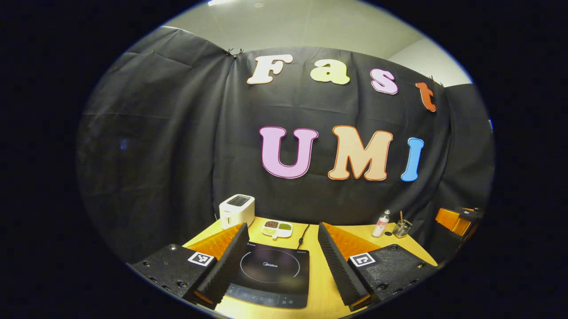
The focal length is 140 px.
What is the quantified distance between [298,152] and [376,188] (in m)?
0.471

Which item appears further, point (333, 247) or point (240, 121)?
point (240, 121)

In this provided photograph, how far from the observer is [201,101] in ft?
2.175

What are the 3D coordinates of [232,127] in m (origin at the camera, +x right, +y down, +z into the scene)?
(-0.305, -0.236, 0.752)

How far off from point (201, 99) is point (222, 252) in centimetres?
90.2

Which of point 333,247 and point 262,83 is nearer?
point 333,247

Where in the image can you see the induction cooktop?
(270, 275)

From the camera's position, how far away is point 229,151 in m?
0.768

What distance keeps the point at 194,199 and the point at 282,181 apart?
556 mm

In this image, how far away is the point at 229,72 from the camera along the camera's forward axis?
2.469 ft

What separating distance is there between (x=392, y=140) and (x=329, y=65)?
625 mm

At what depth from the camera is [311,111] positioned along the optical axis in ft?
2.205

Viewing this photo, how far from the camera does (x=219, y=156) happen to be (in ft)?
2.546

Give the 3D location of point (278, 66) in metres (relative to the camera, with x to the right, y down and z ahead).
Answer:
(-0.046, -0.694, 0.693)

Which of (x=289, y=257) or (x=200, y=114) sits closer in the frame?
(x=289, y=257)

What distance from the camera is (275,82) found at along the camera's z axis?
700 mm

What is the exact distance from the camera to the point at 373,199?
64.4cm

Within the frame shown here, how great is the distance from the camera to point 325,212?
0.702 m
